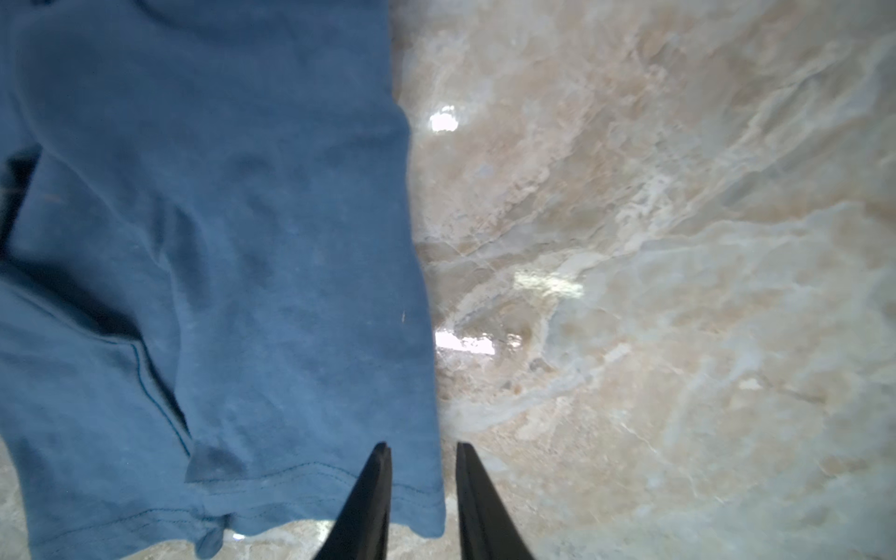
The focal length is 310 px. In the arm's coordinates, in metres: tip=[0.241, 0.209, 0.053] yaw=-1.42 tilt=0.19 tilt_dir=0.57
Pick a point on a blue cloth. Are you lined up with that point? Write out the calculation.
Blue cloth: pixel (216, 331)
Where the gripper would land: (442, 373)
Offset right in the picture ≈ -0.090 m
Offset up in the picture ≈ 0.021 m
Picture right, in the arm's axes = (cos(yaw), sin(yaw)) = (cos(-1.42), sin(-1.42)) = (0.150, -0.989)
Picture up, in the arm's axes = (-sin(yaw), cos(yaw)) = (0.989, 0.150)
Move = offset right × picture right + offset up × picture up = -0.090 × (0.150, -0.989) + 0.021 × (0.989, 0.150) = (0.007, 0.092) m
Goal = tip + move = (0.241, 0.209) + (0.007, 0.092) = (0.248, 0.301) m
Length of the move = √(0.007² + 0.092²) = 0.092 m
Lined up (within 0.02 m)? 0.092 ≥ 0.02, so no
